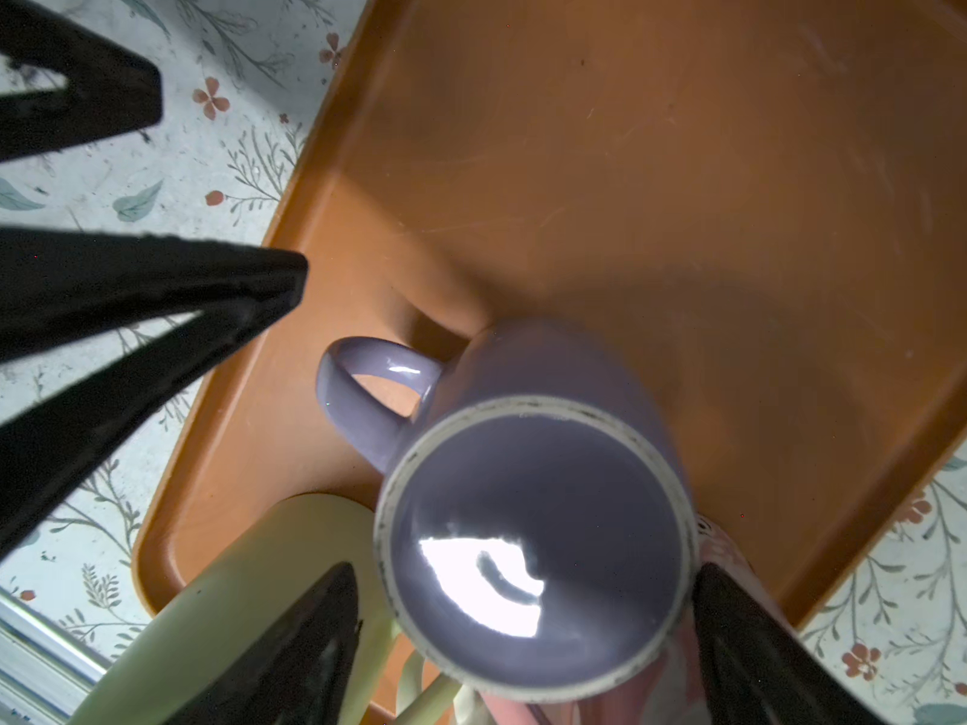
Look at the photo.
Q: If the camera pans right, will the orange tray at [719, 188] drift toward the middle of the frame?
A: yes
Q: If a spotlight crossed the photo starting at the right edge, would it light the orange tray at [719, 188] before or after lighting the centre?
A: before
